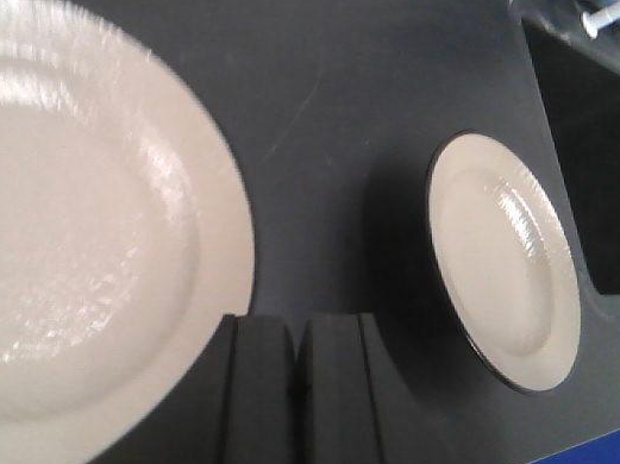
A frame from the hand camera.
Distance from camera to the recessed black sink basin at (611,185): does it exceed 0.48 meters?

Yes.

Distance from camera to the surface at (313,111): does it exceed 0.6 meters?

No.

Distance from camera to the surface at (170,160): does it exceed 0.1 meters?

Yes.

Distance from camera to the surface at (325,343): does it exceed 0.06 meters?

Yes.

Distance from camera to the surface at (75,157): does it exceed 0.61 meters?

No.

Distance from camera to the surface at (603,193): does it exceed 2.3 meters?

No.

